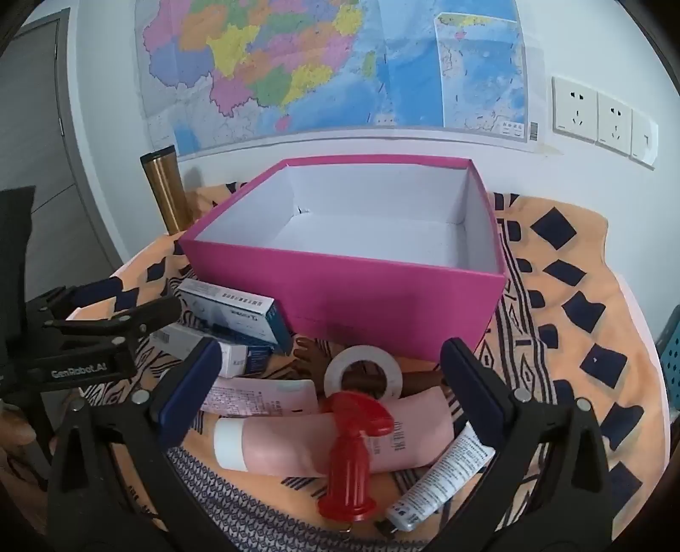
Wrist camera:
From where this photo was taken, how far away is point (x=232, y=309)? 21.4 centimeters.
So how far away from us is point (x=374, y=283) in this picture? 17.1 centimeters.
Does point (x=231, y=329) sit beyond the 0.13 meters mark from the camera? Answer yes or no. Yes.
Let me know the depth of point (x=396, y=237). 36.0 centimeters.
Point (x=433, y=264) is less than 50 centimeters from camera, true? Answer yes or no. Yes.
